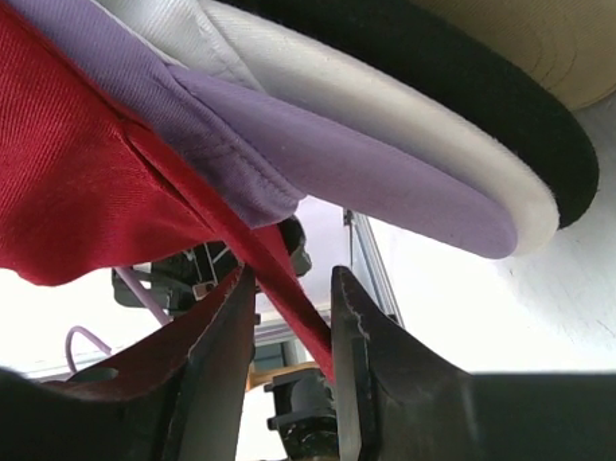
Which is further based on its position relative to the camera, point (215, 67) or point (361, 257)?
point (361, 257)

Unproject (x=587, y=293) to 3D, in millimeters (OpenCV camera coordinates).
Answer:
(115, 26, 214)

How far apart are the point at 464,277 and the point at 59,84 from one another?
29.7 cm

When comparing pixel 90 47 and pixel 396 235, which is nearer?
pixel 90 47

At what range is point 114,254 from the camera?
0.173m

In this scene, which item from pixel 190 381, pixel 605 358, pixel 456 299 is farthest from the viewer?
pixel 456 299

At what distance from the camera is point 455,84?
122mm

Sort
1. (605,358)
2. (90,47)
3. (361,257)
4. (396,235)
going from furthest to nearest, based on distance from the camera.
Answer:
(361,257), (396,235), (605,358), (90,47)

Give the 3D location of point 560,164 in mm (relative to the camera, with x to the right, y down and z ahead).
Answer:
(65, -17, 134)

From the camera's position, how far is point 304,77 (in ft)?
0.387

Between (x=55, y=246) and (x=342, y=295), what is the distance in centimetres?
9.7

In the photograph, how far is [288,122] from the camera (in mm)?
122

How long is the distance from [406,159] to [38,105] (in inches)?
3.42

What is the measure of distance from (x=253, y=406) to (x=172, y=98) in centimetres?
47.9

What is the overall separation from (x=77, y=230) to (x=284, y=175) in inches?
2.65

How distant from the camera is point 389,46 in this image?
11.7 cm

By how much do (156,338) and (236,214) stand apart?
0.211 ft

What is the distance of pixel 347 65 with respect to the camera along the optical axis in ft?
0.380

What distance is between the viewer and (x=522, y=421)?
32 millimetres

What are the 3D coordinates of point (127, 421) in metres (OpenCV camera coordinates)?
(-0.017, 0.018, 0.049)

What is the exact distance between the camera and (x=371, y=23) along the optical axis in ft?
0.374

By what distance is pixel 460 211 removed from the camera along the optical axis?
138 millimetres

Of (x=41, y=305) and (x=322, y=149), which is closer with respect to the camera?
(x=322, y=149)
